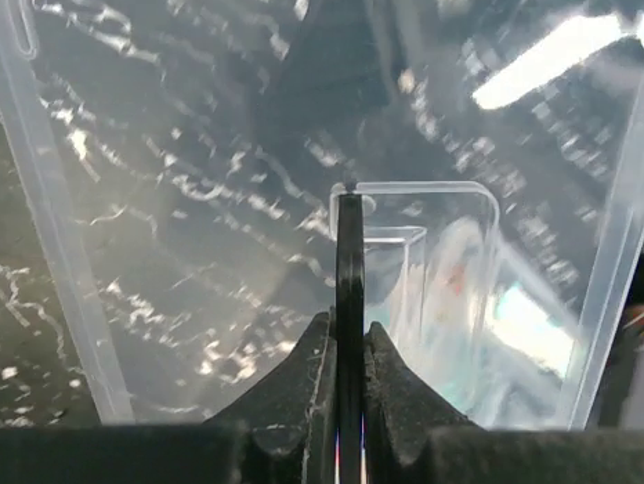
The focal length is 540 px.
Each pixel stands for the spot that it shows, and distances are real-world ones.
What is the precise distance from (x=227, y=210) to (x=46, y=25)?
167 millimetres

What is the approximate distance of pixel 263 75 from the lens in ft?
1.447

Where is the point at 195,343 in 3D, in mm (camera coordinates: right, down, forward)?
(-87, 71, 381)

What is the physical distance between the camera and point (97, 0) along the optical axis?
0.387m

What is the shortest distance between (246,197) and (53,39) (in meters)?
0.163

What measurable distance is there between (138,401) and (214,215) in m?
0.138

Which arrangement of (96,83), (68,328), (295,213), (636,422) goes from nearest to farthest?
1. (68,328)
2. (96,83)
3. (295,213)
4. (636,422)

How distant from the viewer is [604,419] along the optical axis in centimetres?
58.1

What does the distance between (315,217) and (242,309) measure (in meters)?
0.097

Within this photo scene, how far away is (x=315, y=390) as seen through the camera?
0.305 ft

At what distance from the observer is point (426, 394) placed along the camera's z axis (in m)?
0.090

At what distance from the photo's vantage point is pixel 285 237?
1.408ft

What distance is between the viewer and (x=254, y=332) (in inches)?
15.89

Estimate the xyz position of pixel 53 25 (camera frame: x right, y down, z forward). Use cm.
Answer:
(-17.7, -14.2, 37.2)

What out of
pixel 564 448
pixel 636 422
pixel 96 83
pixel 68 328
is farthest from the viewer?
pixel 636 422

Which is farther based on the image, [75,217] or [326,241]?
[326,241]

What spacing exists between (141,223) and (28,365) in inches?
4.40

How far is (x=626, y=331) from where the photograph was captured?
0.625m

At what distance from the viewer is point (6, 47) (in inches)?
14.01

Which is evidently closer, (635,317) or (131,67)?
(131,67)

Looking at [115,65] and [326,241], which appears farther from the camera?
[326,241]

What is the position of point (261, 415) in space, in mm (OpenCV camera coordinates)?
(-9, 26, 82)

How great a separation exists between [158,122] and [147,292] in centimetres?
12.1
